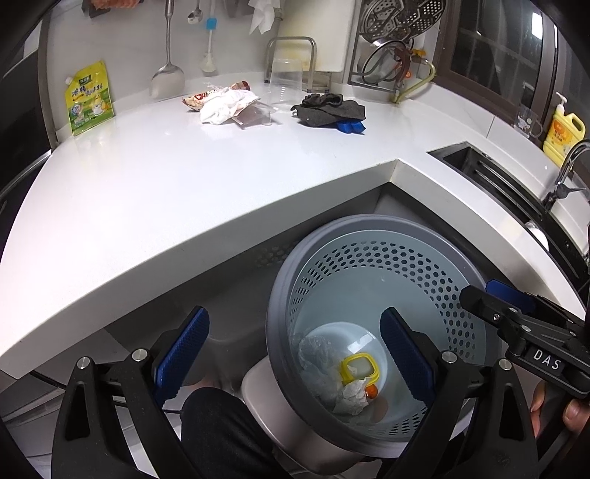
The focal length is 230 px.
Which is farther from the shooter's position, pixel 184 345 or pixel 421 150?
pixel 421 150

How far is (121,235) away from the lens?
0.122 meters

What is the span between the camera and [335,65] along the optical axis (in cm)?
42.2

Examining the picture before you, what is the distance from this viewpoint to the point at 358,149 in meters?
0.250

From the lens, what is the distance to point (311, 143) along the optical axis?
0.243 m

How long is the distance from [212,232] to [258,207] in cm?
3.6

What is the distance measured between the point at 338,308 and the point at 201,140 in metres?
0.341

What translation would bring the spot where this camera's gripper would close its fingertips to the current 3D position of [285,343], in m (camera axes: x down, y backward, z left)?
(0.040, -0.032, 0.007)

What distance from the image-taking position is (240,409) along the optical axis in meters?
0.319

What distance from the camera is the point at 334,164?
0.211 metres

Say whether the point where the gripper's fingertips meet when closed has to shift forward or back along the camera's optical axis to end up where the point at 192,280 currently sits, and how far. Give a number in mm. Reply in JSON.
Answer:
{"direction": "forward", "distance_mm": 41}

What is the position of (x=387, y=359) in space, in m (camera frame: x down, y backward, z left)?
(0.225, -0.382, -0.184)

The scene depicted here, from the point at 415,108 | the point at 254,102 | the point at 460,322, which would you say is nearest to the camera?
the point at 460,322

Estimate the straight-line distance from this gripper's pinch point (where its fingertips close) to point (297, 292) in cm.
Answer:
11.3

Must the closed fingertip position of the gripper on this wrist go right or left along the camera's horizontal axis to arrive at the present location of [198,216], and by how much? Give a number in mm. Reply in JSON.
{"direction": "left", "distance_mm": 64}

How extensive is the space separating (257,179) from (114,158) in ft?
0.664

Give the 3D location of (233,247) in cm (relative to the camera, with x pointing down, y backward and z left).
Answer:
(0.1, -16.1, 4.5)

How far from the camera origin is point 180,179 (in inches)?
6.68

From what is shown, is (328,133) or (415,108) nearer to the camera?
(328,133)

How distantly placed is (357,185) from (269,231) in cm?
11.0

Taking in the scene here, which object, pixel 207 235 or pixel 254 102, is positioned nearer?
pixel 207 235

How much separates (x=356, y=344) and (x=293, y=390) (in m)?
0.305

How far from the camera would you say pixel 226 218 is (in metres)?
0.142

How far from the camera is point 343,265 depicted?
1.018 feet

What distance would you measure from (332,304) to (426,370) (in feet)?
1.028

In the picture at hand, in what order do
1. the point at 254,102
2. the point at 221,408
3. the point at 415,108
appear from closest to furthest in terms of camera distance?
the point at 254,102 < the point at 221,408 < the point at 415,108

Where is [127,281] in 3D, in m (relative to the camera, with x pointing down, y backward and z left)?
(0.021, -0.109, 0.102)
